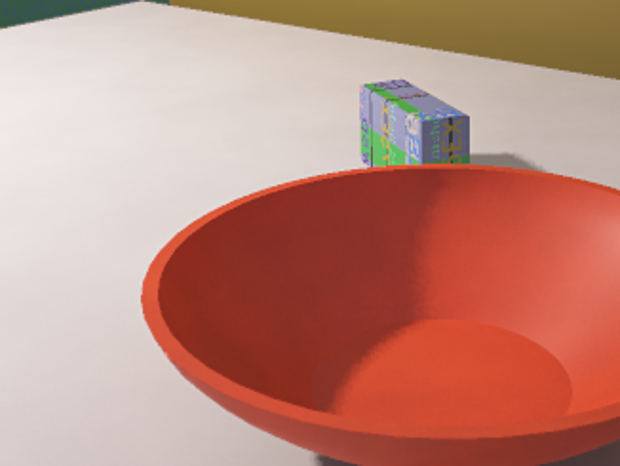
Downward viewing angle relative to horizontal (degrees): 24 degrees
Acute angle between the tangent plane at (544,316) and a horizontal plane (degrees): 34 degrees
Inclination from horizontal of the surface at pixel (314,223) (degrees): 48 degrees
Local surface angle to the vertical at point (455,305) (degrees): 56 degrees
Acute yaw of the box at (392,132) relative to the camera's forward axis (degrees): 19 degrees
